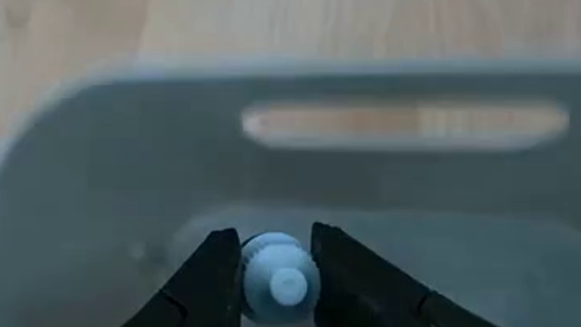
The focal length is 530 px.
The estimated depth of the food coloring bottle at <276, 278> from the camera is 0.088 metres.
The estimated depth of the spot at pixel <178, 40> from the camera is 0.185 metres.
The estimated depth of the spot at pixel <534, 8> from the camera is 0.178 metres.
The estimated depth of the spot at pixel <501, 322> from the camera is 0.148 metres.
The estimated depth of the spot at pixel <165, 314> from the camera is 0.067 metres.
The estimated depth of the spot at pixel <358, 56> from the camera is 0.177 metres.
